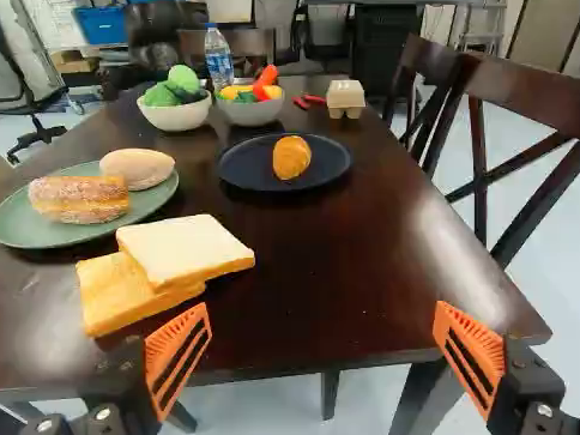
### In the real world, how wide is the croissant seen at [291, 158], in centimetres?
6.8 cm.

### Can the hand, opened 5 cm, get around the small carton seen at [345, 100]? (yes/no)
No.

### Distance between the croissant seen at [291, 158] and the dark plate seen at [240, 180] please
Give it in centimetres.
9.6 cm.

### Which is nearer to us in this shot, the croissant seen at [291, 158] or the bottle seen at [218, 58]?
The croissant.

